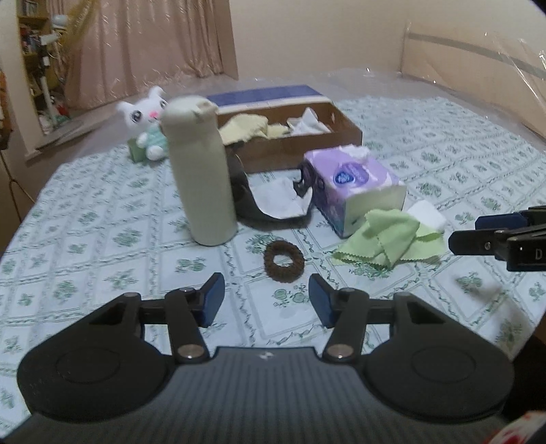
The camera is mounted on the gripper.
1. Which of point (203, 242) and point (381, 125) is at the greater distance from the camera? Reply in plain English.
Point (381, 125) sits farther back.
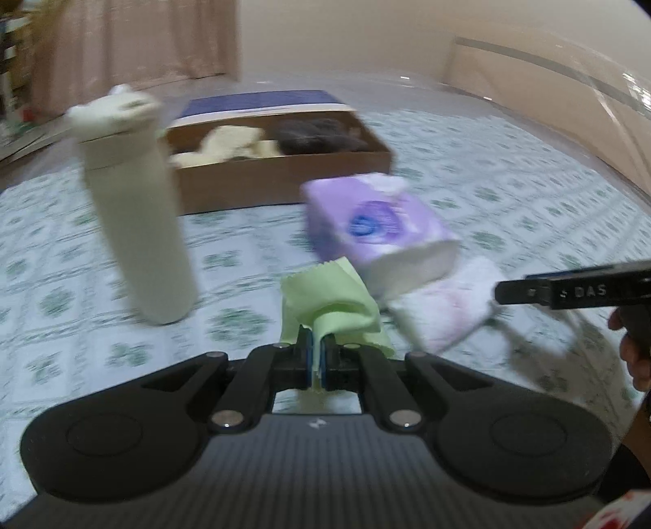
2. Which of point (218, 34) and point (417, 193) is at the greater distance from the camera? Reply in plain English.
Point (218, 34) sits farther back.
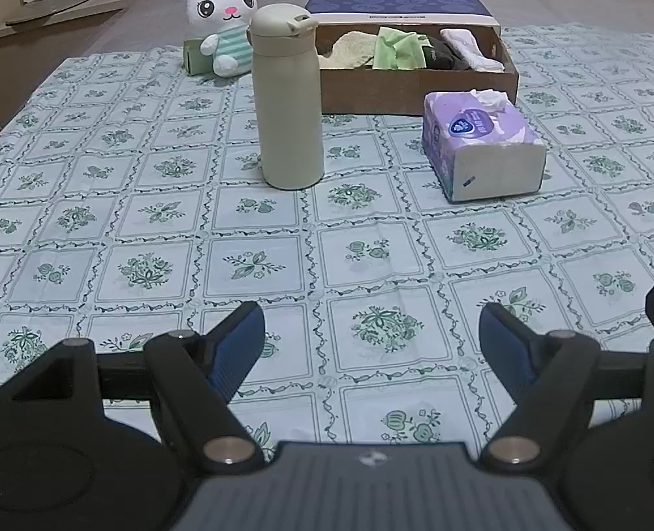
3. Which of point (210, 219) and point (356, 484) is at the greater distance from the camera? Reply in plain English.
Point (210, 219) sits farther back.
